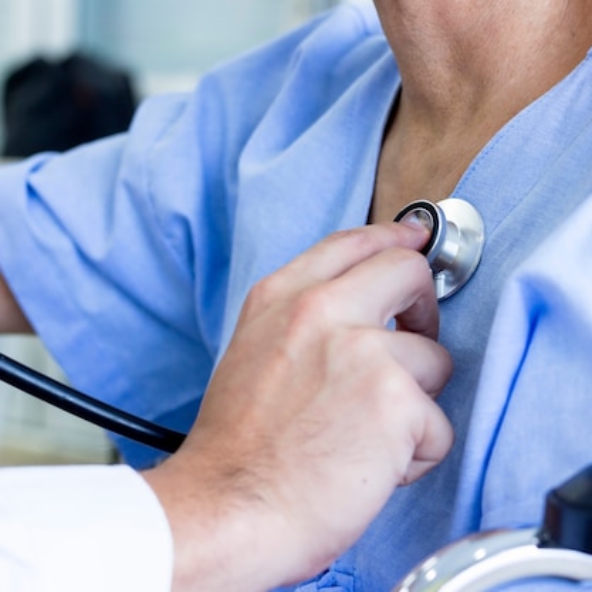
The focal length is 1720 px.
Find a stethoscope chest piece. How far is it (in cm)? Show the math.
Position in the image: (449, 240)
Edges: (439, 202), (460, 287)
Span in the image = √((460 - 439)² + (287 - 202)²) = 88 px
Physical span ≈ 4.0 cm
Distance = focal length × physical span / span in the image = 1720 × 4.0 / 88 = 78.2 cm
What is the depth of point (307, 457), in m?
0.689
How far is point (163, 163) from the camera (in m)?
1.034
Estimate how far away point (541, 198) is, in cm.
77.3
